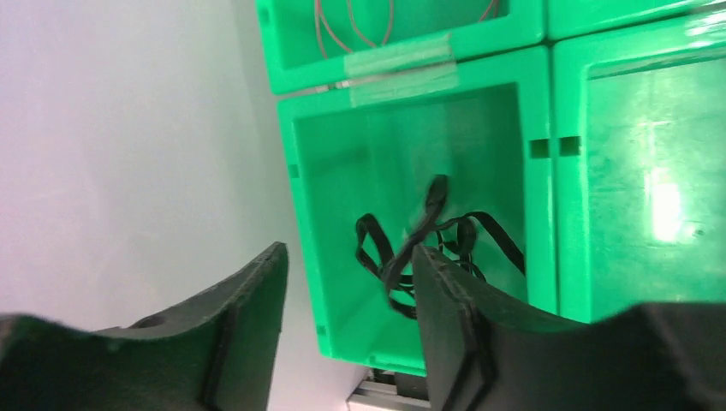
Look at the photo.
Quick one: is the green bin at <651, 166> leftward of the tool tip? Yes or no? no
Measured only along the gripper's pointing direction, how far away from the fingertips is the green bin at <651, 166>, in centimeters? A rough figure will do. about 5 cm
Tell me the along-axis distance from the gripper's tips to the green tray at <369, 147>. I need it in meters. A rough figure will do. about 0.09 m
